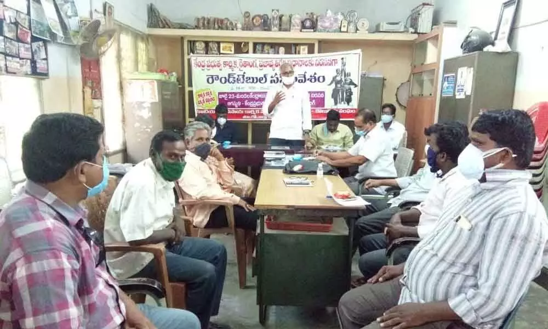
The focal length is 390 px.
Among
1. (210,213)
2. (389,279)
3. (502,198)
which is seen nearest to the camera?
(502,198)

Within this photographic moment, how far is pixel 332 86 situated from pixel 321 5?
1.36 meters

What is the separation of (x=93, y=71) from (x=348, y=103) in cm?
352

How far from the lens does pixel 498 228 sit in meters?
1.25

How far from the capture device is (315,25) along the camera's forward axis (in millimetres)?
5777

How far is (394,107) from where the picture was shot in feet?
17.4

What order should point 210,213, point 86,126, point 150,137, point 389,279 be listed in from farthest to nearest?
point 150,137 > point 210,213 > point 389,279 > point 86,126

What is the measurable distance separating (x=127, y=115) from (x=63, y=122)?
3488mm

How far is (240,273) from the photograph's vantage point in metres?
2.81

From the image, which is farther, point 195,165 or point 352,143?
point 352,143

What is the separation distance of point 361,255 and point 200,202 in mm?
1118

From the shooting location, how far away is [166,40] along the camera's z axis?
6148mm

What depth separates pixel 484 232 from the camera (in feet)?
4.31

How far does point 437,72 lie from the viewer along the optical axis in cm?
502

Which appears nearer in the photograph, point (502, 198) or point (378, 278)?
point (502, 198)

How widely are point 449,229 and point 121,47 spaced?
4.39 meters

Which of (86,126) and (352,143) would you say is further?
(352,143)

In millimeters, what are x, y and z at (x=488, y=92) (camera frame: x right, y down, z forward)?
(2167, -728, 3979)

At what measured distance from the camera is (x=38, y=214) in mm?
980

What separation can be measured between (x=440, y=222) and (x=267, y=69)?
15.1ft

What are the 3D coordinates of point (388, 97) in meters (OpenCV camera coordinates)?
(1.89, -1.09, 6.48)

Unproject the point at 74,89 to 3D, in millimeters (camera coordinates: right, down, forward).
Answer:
(-1710, -641, 3373)

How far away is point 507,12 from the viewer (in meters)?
4.01
